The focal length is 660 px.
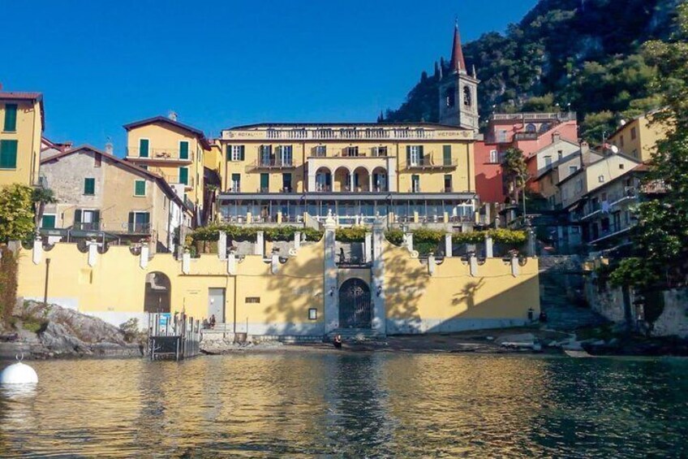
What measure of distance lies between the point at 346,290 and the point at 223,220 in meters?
21.8

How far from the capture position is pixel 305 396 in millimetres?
20812

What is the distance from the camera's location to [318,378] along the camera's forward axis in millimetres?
25438

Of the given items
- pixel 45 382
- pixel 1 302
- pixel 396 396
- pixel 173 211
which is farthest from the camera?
pixel 173 211

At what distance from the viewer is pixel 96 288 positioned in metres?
43.8

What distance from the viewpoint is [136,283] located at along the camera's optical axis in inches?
1741

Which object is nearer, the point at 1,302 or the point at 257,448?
the point at 257,448

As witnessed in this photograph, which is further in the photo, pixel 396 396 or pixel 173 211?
pixel 173 211

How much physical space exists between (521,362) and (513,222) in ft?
110

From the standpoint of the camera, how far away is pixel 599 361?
105 ft

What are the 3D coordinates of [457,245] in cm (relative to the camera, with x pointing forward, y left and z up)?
(5594, -961, -137)

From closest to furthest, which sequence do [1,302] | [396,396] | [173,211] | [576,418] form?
[576,418]
[396,396]
[1,302]
[173,211]

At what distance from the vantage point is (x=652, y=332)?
127 ft

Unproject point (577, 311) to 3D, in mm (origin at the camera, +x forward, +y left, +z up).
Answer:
(45844, -16108, -5659)

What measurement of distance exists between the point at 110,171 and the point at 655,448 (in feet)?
154

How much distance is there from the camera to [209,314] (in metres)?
45.3

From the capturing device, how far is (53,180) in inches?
2034

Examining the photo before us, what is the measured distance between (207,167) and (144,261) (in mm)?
31174

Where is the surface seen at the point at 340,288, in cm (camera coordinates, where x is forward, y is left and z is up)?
(4619, 25, -412)

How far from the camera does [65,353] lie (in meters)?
37.4

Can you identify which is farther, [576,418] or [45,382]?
[45,382]

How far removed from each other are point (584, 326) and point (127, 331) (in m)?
29.3

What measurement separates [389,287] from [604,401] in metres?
27.3
